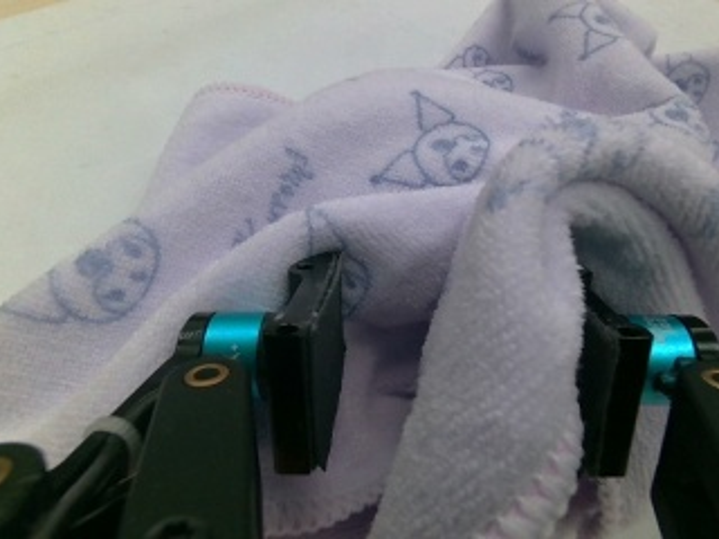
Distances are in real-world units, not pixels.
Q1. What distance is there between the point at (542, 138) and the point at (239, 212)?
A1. 2.7 inches

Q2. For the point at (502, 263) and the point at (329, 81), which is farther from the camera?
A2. The point at (329, 81)

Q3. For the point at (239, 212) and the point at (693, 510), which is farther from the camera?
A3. The point at (239, 212)

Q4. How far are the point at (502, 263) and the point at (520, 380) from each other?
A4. 0.7 inches

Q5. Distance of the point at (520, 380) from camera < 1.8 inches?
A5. No

